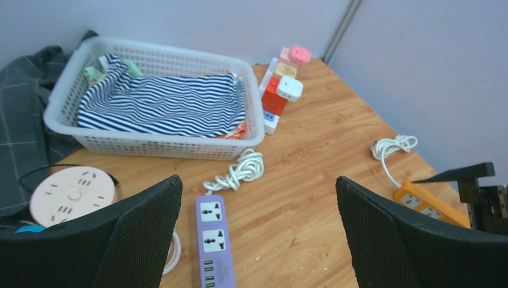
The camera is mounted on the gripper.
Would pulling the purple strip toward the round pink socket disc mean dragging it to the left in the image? yes
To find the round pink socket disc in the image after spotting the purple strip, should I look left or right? left
